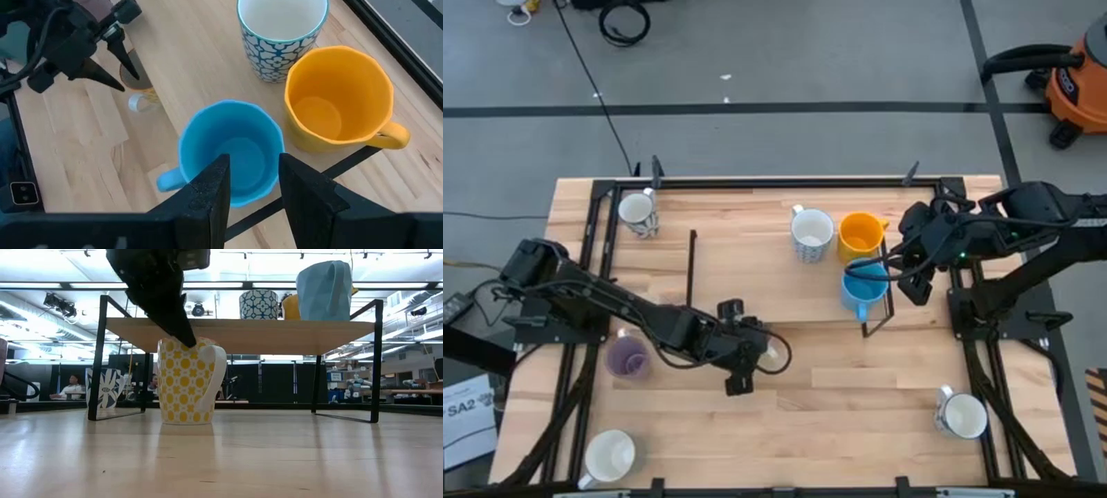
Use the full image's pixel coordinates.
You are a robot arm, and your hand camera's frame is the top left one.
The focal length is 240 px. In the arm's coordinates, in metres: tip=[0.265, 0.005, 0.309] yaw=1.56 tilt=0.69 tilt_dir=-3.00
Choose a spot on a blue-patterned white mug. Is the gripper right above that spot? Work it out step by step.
Blue-patterned white mug: at (282, 31)
Spot straight below the gripper: (263, 192)
Offset right in the picture ≈ 0.024 m
Offset up in the picture ≈ 0.132 m
Picture right, in the arm's axes = (cos(yaw), sin(yaw)) = (cos(1.56), sin(1.56)) = (0.011, 1.000)
Picture up, in the arm's axes = (-sin(yaw), cos(yaw)) = (-1.000, 0.011)
Move = offset right × picture right + offset up × picture up = 0.024 × (0.011, 1.000) + 0.132 × (-1.000, 0.011) = (-0.132, 0.025) m
New position = tip + move = (0.265, 0.005) + (-0.132, 0.025) = (0.133, 0.030) m
Distance to move = √((-0.132)² + 0.025²) = 0.134 m
Lined up (within 0.02 m)? 0.134 ≥ 0.02, so no
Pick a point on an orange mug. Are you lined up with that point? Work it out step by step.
Orange mug: at (340, 100)
Spot straight below the gripper: (263, 192)
Offset right in the picture ≈ 0.090 m
Offset up in the picture ≈ 0.092 m
Picture right, in the arm's axes = (cos(yaw), sin(yaw)) = (cos(1.56), sin(1.56)) = (0.011, 1.000)
Picture up, in the arm's axes = (-sin(yaw), cos(yaw)) = (-1.000, 0.011)
Move = offset right × picture right + offset up × picture up = 0.090 × (0.011, 1.000) + 0.092 × (-1.000, 0.011) = (-0.091, 0.091) m
New position = tip + move = (0.265, 0.005) + (-0.091, 0.091) = (0.174, 0.096) m
Distance to move = √((-0.091)² + 0.091²) = 0.129 m
Lined up (within 0.02 m)? 0.129 ≥ 0.02, so no
